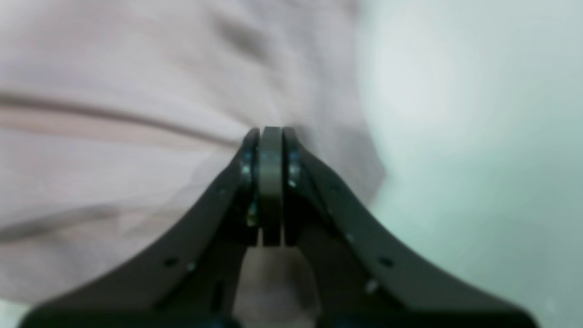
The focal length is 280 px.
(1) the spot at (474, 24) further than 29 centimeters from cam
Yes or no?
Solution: no
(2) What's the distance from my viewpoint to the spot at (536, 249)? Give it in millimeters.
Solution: 156 millimeters
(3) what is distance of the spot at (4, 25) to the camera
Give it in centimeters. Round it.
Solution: 12 centimeters
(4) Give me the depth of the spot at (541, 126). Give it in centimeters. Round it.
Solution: 15 centimeters
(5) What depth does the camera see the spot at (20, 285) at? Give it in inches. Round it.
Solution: 5 inches
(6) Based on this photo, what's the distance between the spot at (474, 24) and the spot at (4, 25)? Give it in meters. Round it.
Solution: 0.22 meters
